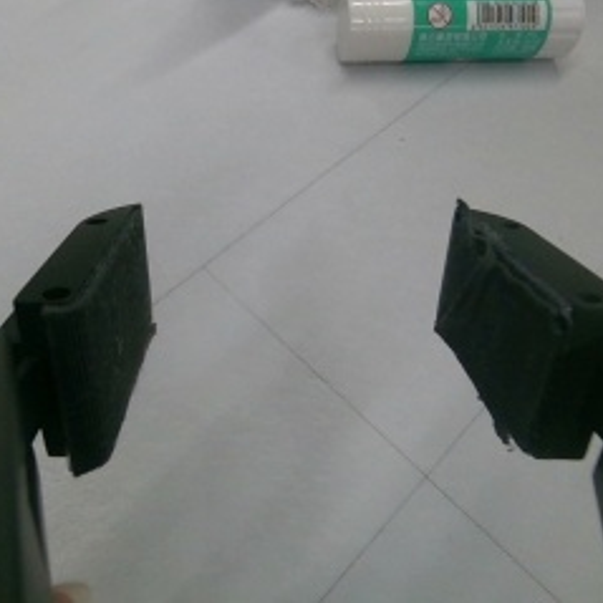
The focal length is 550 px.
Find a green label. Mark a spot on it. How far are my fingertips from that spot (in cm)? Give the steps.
Where the fingertips would meet: pixel (284, 276), depth ≈ 10.8 cm
Green label: pixel (480, 29), depth ≈ 21.4 cm
Forward = object depth - fingertip depth = 21.4 - 10.8 = 10.6 cm
Right of the fingertips ≈ 8.2 cm
Down from the fingertips ≈ -10.2 cm
Straight-line distance = √(forward² + right² + down²) = √(10.6² + 8.2² + (-10.2)²) = 16.8 cm
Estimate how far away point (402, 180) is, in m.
0.20
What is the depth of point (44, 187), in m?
0.19
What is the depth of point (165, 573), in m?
0.14
